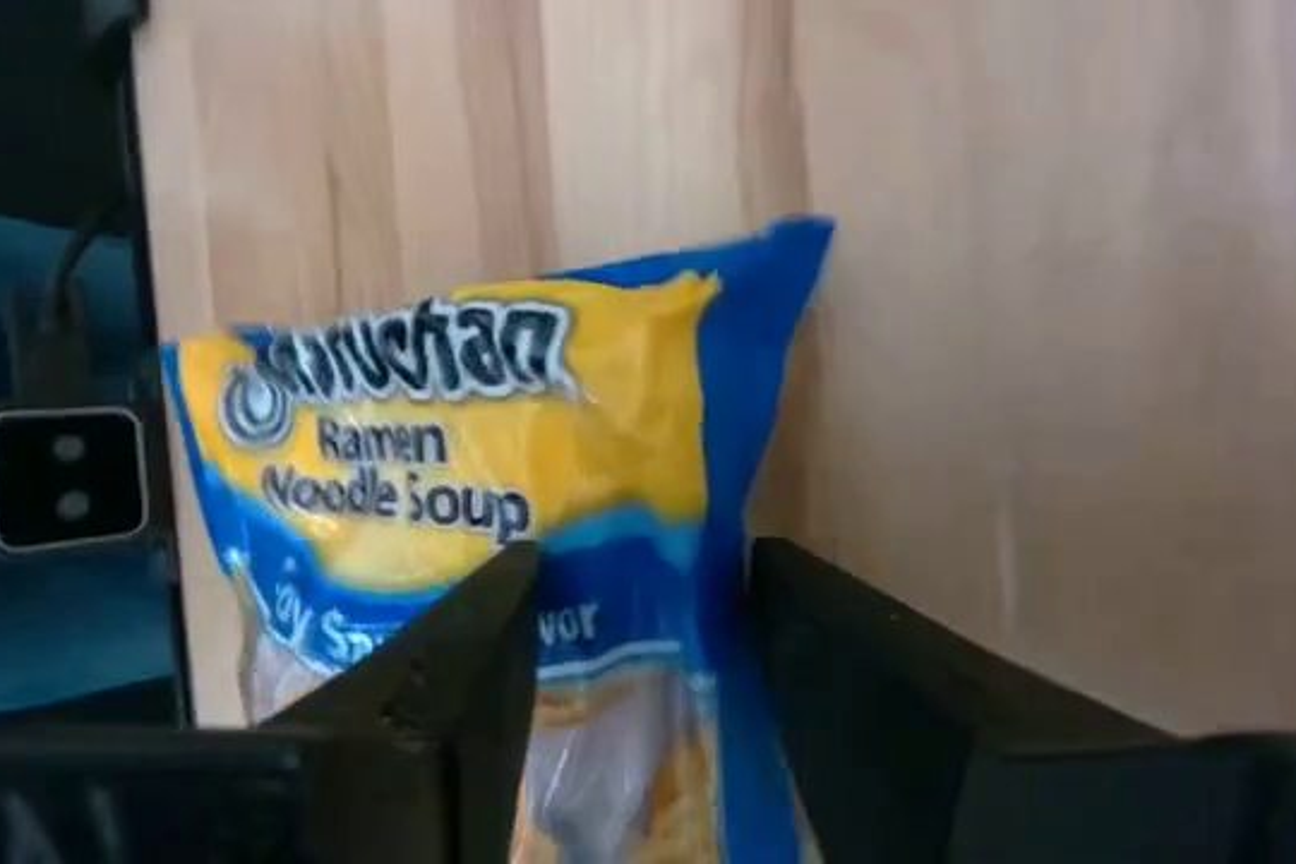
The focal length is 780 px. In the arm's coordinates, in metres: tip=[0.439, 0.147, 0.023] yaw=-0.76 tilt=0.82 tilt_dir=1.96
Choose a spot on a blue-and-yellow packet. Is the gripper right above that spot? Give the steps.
Blue-and-yellow packet: at (541, 409)
Going straight down, the gripper lands at: (641, 568)
Offset right in the picture ≈ -0.005 m
Offset up in the picture ≈ 0.023 m
Picture right, in the arm's axes = (cos(yaw), sin(yaw)) = (cos(-0.76), sin(-0.76)) = (0.725, -0.689)
Picture up, in the arm's axes = (-sin(yaw), cos(yaw)) = (0.689, 0.725)
Move = offset right × picture right + offset up × picture up = -0.005 × (0.725, -0.689) + 0.023 × (0.689, 0.725) = (0.012, 0.020) m
Target = tip + move = (0.439, 0.147) + (0.012, 0.020) = (0.451, 0.167) m
Length of the move = √(0.012² + 0.020²) = 0.023 m
Lined up (within 0.02 m)? 0.023 ≥ 0.02, so no
